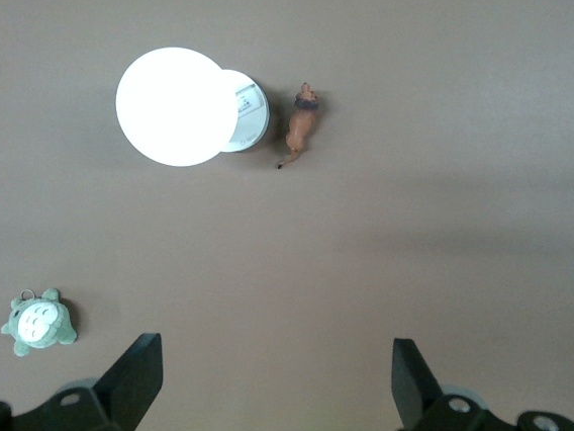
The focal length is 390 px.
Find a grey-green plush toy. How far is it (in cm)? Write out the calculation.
Position in the image: (36, 321)
Opposite edges: (1, 329), (69, 312)
Size in pixels = sqrt((69 - 1)**2 + (329 - 312)**2) = 70 px
Real size ~ 11.9 cm
Distance from the camera = focal length * real size / size in pixels = 390 * 11.9 / 70 = 66.3 cm
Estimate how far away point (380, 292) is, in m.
0.65
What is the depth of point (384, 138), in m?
0.60
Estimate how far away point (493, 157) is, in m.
0.60
